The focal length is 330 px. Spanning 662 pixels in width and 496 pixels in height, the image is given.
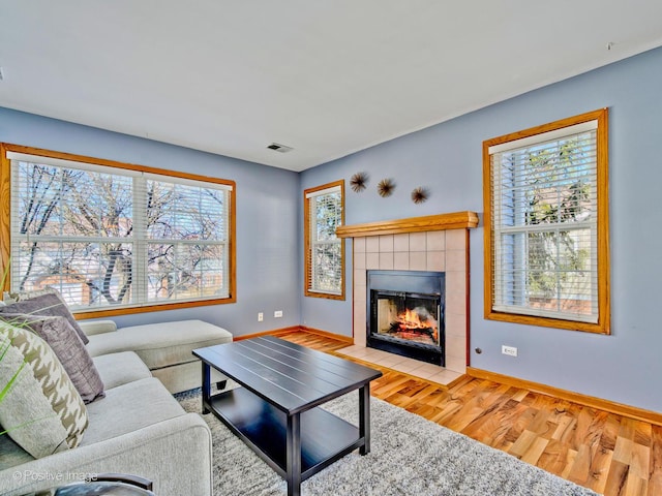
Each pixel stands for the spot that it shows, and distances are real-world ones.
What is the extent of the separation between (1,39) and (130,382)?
2.29 meters

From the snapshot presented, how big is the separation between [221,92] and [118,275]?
2308 mm

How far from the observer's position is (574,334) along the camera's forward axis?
257 cm

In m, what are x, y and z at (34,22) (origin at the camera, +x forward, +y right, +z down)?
(1.91, -1.73, -1.32)

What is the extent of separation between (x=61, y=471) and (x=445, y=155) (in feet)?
11.7

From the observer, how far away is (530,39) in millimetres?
2125

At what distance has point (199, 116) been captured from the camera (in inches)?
125

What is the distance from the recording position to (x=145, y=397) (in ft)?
5.43

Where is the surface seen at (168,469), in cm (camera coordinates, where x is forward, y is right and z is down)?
(120, -60, 82)

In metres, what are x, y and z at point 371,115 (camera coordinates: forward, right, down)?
(3.25, 0.41, -1.32)

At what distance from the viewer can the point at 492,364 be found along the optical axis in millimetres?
3014

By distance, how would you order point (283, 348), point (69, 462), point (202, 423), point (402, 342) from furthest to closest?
point (402, 342), point (283, 348), point (202, 423), point (69, 462)

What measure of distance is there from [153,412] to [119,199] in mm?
2908

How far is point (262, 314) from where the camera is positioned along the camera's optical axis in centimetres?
472

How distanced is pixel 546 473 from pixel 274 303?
375cm

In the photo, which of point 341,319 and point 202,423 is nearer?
point 202,423

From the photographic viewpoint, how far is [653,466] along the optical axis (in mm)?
1784

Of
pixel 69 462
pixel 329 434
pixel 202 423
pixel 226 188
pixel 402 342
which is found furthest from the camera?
pixel 226 188

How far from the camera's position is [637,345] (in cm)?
230

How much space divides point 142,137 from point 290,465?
12.3ft

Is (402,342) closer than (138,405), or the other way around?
(138,405)

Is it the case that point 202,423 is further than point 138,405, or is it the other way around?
point 138,405

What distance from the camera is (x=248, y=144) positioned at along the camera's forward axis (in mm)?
3969
